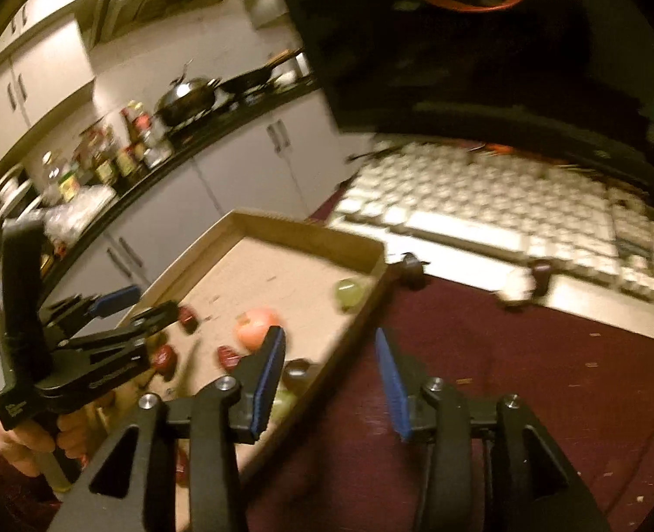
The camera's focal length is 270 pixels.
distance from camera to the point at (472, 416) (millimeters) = 66
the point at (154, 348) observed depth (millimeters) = 220
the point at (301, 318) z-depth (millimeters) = 210
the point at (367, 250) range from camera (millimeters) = 209
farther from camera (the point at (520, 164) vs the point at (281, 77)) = point at (281, 77)
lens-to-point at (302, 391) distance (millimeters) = 137
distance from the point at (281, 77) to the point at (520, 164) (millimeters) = 1513
